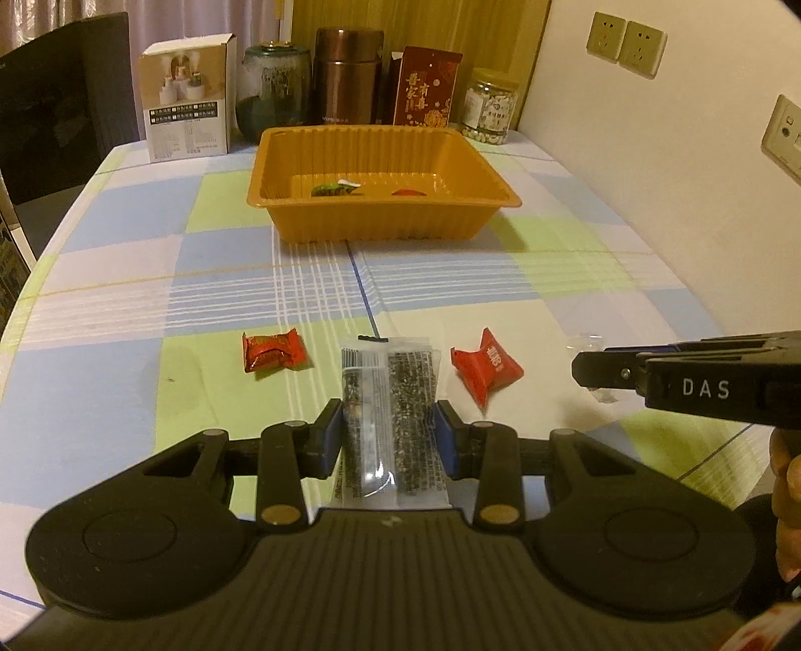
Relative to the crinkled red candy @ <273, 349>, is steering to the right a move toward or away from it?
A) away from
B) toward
A) away from
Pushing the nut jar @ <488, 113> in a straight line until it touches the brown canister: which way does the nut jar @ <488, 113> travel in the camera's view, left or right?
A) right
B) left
B) left
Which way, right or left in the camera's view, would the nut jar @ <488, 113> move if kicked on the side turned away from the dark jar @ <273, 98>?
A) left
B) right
A) left
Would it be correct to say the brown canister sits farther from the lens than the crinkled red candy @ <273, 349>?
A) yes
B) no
A) yes
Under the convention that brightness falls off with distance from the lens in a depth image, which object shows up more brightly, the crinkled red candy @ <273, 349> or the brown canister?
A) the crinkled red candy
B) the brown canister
A) the crinkled red candy
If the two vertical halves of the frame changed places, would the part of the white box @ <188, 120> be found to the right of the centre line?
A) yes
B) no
A) yes
